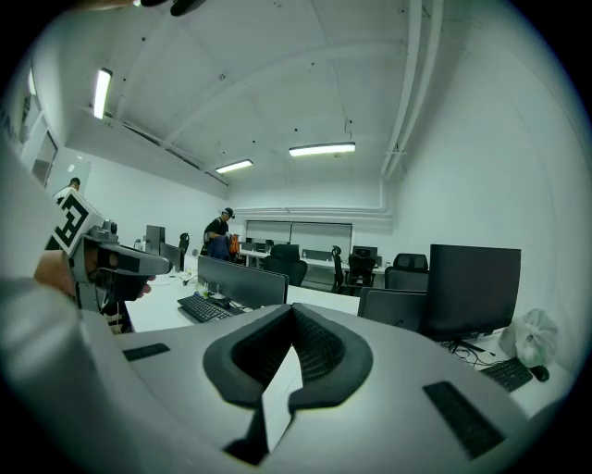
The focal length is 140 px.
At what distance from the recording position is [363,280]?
8.027ft

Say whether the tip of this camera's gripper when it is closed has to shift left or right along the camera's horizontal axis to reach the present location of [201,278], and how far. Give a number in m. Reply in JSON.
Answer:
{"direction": "left", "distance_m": 0.743}

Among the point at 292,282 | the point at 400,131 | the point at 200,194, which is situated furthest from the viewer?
the point at 200,194

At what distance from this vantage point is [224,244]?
75.72 inches

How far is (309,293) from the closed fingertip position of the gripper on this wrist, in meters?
1.156

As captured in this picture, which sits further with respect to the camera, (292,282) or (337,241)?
(337,241)

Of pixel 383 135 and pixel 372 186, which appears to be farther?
pixel 372 186

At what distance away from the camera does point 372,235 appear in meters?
3.248

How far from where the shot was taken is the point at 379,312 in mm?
504

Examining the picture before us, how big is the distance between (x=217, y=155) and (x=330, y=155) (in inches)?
119.70

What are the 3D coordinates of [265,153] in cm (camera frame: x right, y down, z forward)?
(-71.6, -204.8, 319.4)

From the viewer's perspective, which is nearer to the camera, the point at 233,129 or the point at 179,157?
the point at 233,129

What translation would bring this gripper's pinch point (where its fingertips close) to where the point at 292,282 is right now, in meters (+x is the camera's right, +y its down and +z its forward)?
(-0.010, 0.448, 1.292)

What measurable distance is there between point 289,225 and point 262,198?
1202mm

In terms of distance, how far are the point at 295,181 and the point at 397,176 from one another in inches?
104.42

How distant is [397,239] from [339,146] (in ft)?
7.649

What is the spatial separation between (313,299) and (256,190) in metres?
4.055

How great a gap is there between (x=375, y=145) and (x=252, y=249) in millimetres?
4361

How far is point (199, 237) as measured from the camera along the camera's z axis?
3.818 meters

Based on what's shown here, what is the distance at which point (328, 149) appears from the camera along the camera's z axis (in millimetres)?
2130

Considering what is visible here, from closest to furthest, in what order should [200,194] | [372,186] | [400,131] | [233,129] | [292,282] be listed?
[292,282] < [400,131] < [233,129] < [372,186] < [200,194]

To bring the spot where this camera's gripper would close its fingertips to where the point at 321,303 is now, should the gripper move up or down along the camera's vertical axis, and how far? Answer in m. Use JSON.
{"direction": "down", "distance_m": 0.456}

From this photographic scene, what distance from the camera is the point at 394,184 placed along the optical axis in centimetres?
289.5

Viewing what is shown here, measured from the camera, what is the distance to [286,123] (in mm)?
2266

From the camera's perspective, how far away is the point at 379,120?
1.785 metres

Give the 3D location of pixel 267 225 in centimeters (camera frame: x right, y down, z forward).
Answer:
(-88.0, -29.9, 455.2)

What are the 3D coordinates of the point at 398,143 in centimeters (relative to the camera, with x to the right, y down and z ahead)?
(173.8, -153.2, 176.8)
